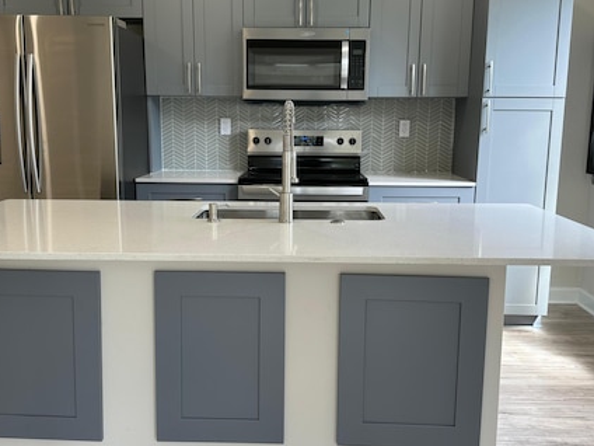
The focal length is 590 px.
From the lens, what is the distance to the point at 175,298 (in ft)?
6.01

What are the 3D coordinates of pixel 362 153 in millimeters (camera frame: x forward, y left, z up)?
(4102, -449, 479)

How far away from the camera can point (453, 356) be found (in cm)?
185

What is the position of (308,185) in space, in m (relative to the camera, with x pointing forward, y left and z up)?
(3.55, -0.07, 0.22)

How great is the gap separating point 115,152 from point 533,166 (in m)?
2.44

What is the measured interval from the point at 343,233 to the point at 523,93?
2140 mm

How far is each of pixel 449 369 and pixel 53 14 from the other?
126 inches

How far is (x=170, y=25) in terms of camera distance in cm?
366

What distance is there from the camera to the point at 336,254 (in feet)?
5.28

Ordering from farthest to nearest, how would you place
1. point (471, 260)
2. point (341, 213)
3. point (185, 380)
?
point (341, 213)
point (185, 380)
point (471, 260)

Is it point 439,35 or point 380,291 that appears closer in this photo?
point 380,291

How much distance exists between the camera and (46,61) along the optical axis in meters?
3.22

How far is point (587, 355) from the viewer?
325 cm

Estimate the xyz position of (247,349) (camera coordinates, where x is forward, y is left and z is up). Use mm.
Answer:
(1858, 157, -399)

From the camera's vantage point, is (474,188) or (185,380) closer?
(185,380)

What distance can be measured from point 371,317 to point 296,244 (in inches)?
14.0

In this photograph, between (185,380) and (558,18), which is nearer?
(185,380)

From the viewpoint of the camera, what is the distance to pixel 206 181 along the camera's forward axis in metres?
3.58

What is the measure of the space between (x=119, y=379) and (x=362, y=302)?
82 centimetres

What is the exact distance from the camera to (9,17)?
3199 millimetres

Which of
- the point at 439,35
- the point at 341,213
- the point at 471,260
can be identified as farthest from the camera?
the point at 439,35

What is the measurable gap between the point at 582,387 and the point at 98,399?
2.22 meters

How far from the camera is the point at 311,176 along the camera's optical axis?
3.85 m
